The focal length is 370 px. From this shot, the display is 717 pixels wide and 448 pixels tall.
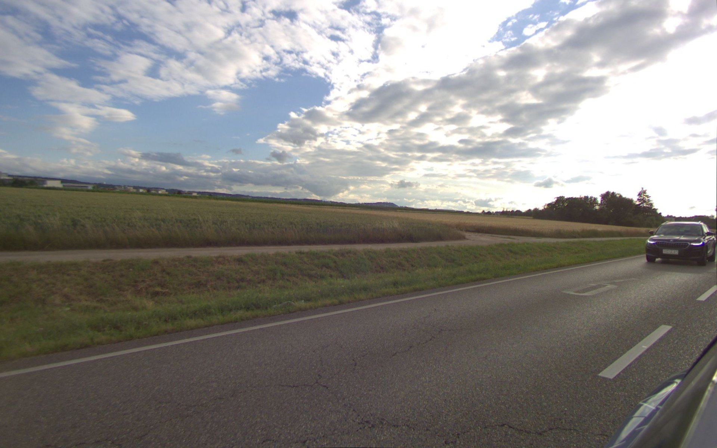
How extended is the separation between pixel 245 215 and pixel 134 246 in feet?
26.8

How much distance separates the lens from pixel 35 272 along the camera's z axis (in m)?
7.37

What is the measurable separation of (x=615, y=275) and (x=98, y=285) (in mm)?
13005

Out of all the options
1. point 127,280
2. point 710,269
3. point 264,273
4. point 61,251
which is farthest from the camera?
point 710,269

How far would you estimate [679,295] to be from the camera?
773cm

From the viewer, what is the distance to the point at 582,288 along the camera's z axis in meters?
8.54

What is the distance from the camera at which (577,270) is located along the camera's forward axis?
11.7 meters

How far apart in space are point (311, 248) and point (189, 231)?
4424 millimetres

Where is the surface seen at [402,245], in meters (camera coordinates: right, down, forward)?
(2.31, 1.16, 17.60)

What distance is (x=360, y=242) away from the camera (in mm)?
17645

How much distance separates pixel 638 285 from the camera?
902cm

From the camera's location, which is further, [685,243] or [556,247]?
[556,247]

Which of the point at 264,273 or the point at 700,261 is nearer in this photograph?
the point at 264,273

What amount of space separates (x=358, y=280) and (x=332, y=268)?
1625mm

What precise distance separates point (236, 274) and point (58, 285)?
3497 mm

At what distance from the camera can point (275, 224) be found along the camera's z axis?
16.4 m

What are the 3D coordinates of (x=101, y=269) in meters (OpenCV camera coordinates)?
(-5.48, 1.03, 8.04)

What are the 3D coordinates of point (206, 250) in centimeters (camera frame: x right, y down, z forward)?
(-487, 98, 1225)

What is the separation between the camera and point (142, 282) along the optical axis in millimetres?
7969

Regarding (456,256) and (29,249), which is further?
(456,256)

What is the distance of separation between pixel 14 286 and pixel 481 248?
52.9 feet

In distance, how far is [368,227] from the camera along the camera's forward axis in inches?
744

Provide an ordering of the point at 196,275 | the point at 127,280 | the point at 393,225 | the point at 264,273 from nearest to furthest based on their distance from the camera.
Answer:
the point at 127,280, the point at 196,275, the point at 264,273, the point at 393,225
